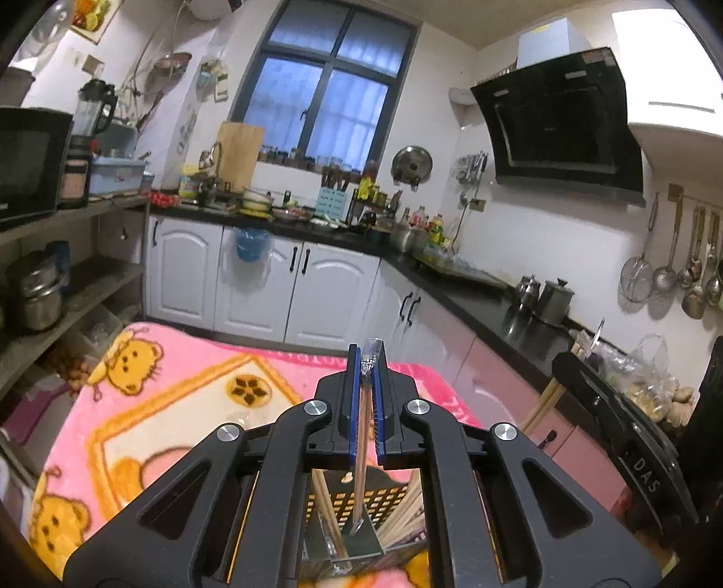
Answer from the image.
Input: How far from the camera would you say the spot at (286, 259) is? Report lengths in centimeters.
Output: The camera is 135.2 cm from the spot at (286, 259).
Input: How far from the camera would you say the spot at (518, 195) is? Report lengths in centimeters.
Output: The camera is 128.0 cm from the spot at (518, 195).
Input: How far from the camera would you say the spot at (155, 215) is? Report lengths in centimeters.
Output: The camera is 108.6 cm from the spot at (155, 215).
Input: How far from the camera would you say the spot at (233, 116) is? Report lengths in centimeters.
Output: The camera is 152.4 cm from the spot at (233, 116).
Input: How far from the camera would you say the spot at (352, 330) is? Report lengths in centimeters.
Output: The camera is 158.4 cm from the spot at (352, 330).
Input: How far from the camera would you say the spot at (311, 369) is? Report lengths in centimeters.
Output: The camera is 59.9 cm from the spot at (311, 369).
